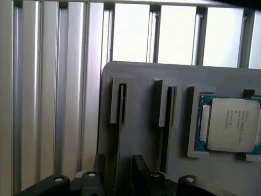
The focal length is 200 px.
How wide is the square processor chip at x=233, y=125, so I know how far to open the claw? (in centimeters) Round it.
Around 4 cm
Estimate depth: the ram at x=121, y=107. (in centimeters) Round it.
Around 15 cm
